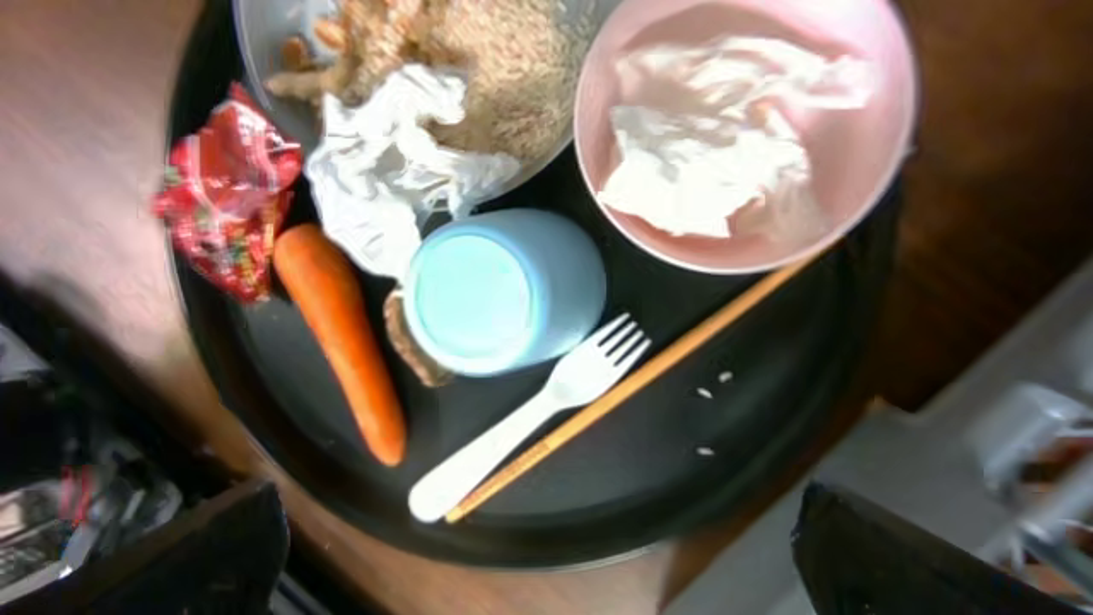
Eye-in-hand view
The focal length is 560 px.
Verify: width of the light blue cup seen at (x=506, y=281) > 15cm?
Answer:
No.
